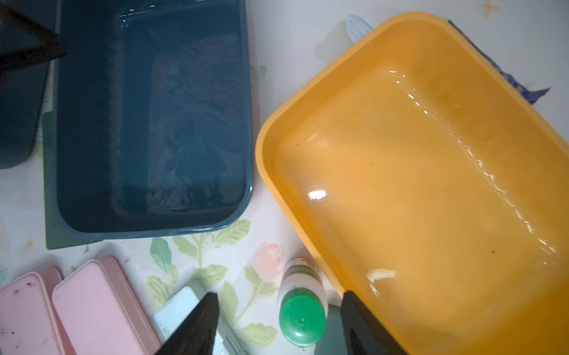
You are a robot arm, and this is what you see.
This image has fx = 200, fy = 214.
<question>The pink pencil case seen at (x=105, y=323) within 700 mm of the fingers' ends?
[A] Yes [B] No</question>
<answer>[A] Yes</answer>
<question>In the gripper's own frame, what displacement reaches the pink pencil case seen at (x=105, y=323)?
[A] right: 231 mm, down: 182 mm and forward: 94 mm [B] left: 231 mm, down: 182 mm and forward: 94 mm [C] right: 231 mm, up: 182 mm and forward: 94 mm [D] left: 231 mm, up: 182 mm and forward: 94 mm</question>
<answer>[B] left: 231 mm, down: 182 mm and forward: 94 mm</answer>
